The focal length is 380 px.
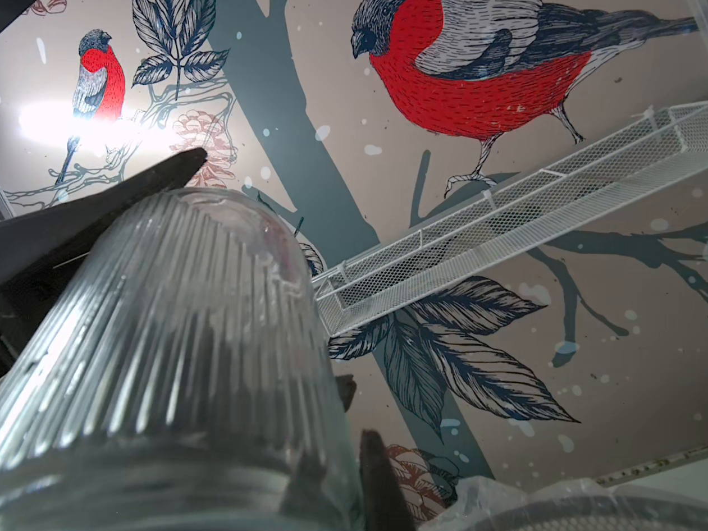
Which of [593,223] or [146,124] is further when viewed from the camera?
[146,124]

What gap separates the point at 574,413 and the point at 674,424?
0.121 meters

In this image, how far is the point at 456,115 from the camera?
49.8 cm

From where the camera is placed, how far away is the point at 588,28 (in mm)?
449

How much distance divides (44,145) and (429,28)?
640 mm

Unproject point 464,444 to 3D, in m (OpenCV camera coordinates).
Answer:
(0.165, 0.250, 0.603)

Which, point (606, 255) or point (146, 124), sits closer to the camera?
point (606, 255)

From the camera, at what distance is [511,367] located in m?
0.565

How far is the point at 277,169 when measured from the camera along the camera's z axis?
0.553 meters

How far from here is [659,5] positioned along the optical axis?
432mm

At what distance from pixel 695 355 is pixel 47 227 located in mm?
688

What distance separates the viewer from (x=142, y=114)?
56.3 centimetres

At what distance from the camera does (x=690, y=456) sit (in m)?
0.540

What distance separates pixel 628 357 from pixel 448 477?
0.305 meters

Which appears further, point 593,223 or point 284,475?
point 593,223

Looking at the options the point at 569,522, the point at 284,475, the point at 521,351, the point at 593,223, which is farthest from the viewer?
the point at 521,351

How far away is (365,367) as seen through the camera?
0.601 meters

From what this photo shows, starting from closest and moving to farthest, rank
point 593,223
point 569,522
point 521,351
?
point 569,522
point 593,223
point 521,351

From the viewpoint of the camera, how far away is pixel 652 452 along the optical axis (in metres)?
0.560

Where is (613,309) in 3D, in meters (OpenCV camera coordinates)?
(0.344, 0.052, 0.524)

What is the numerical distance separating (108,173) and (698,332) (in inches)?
34.58

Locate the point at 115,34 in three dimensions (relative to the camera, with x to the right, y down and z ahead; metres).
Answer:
(-0.367, -0.331, 0.539)

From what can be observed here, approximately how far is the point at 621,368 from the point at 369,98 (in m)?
0.486
